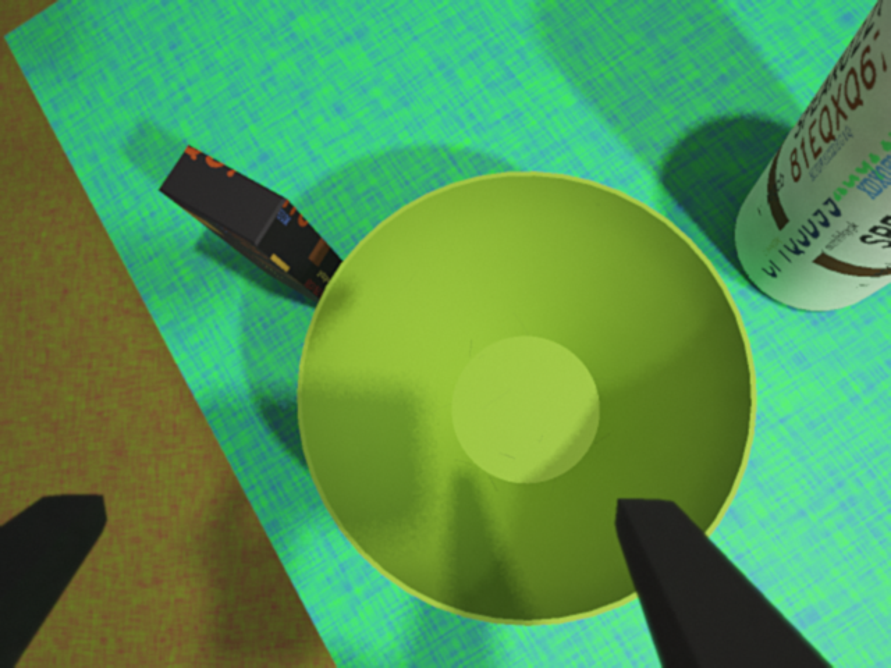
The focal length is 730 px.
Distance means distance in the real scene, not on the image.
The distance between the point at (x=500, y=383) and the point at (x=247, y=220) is 11 cm.
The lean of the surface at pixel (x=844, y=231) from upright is 0 degrees.
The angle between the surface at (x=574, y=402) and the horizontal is 0 degrees.
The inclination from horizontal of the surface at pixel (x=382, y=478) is 59 degrees.
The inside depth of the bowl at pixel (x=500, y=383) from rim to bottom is 6 cm.
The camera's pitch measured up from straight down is 15 degrees.
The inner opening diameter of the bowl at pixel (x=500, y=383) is 12 cm.
